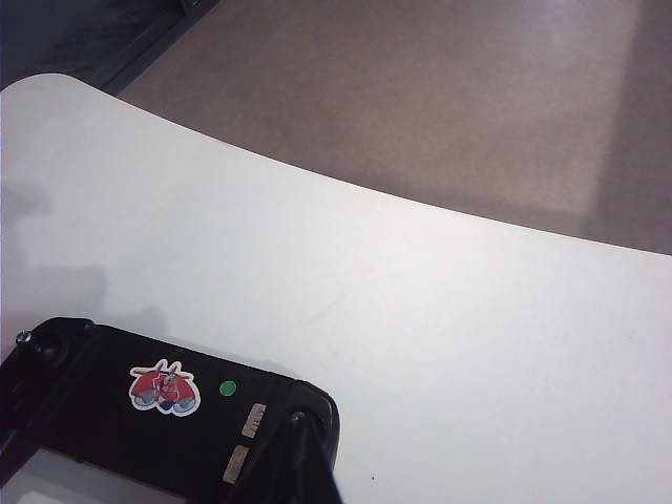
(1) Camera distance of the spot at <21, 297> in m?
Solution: 0.37
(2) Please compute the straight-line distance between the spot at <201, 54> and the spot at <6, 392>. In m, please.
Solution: 1.57
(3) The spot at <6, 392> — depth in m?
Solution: 0.29
